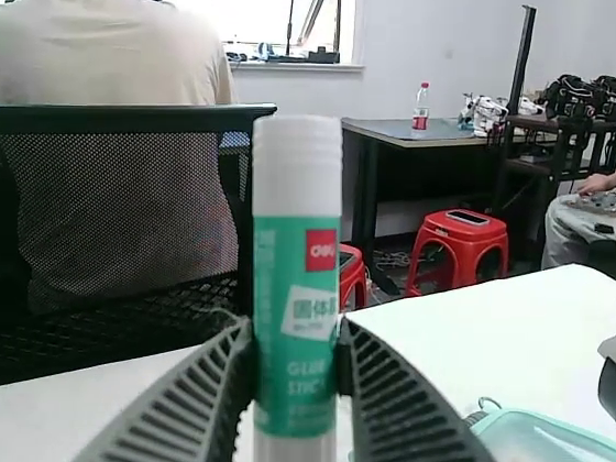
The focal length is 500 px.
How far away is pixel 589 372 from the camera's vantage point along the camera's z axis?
0.530 m

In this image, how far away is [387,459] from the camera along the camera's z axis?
0.085 metres

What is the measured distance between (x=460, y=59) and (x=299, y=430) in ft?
8.498

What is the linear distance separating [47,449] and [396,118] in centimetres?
226.3

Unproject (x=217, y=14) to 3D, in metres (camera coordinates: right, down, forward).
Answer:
(-0.369, -0.878, 2.020)

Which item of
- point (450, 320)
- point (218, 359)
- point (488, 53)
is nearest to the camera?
point (218, 359)

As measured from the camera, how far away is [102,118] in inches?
24.03

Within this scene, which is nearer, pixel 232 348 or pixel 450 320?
pixel 232 348

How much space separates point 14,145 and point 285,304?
0.630 m

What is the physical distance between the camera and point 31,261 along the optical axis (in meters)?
0.707

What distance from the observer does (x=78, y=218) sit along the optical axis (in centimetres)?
69.5

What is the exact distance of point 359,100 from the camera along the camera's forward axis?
7.652ft

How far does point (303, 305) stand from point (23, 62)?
2.289ft

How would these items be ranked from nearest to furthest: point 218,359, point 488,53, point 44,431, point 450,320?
1. point 218,359
2. point 44,431
3. point 450,320
4. point 488,53

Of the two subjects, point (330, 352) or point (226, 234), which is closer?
point (330, 352)

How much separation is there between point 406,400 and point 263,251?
0.157 ft

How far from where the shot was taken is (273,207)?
0.397ft

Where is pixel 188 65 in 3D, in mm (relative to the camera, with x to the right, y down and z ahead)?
(-185, -256, 767)

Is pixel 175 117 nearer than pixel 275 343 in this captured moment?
No

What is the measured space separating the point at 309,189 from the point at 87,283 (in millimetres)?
713

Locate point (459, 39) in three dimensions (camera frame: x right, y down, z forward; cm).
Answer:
(71.5, -91.0, 240.5)

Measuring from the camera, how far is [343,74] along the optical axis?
88.99 inches

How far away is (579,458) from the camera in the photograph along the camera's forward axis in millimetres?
410
